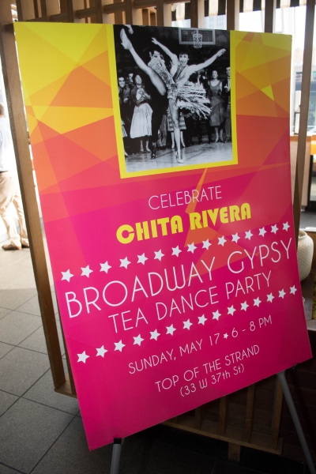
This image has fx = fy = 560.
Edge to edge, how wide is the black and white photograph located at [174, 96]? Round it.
0.3 m.
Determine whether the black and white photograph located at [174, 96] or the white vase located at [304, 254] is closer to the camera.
The black and white photograph.
